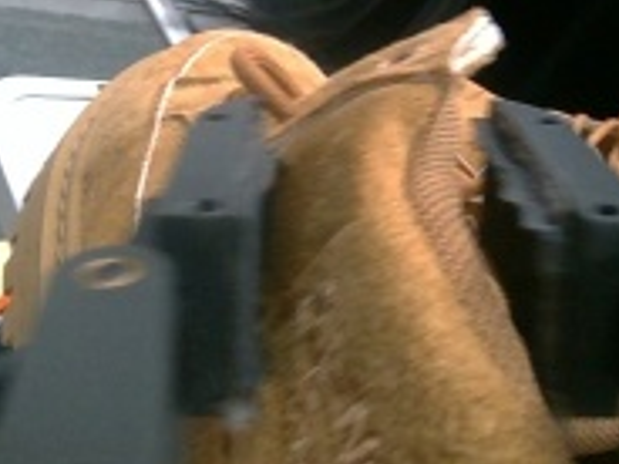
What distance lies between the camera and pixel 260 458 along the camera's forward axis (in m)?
0.093

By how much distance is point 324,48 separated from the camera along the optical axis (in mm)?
1752

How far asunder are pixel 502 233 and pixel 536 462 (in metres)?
0.030

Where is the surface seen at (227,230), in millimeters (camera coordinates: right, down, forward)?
(-9, 0, 83)

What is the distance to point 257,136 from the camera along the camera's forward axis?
105 mm

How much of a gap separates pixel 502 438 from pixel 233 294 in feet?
0.109

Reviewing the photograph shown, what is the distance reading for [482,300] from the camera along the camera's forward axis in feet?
0.280

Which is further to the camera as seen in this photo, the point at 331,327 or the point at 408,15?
the point at 408,15

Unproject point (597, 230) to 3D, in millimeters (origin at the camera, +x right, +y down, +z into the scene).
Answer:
(31, 0, 79)

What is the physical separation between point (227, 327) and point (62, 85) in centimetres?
22.4

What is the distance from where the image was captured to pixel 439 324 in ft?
0.273

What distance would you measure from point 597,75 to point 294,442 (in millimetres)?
1446

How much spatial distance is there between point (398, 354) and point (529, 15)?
1512 millimetres

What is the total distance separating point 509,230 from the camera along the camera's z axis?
9.0 centimetres

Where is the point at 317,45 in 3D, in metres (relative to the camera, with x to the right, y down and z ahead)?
(0.021, -0.460, 1.761)

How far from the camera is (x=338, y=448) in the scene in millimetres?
86

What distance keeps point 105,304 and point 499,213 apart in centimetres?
4.9

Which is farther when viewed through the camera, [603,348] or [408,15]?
[408,15]

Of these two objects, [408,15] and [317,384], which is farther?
[408,15]

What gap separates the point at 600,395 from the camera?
0.082m

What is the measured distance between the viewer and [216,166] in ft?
0.313
